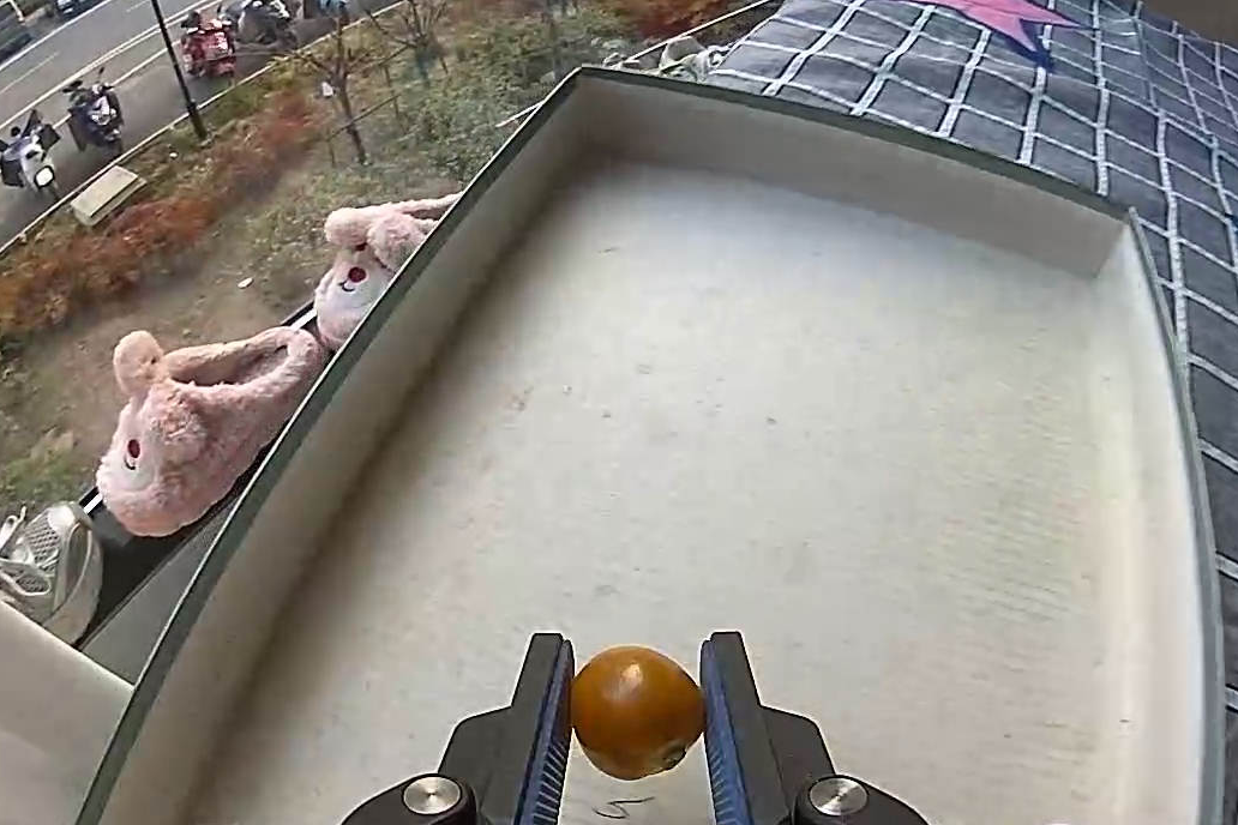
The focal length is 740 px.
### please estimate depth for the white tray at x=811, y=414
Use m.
0.190 metres

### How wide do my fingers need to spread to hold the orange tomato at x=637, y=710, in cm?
2.2 centimetres

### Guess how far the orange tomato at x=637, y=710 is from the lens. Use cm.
10.7 centimetres

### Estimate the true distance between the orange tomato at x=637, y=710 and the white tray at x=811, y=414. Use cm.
10.7 centimetres

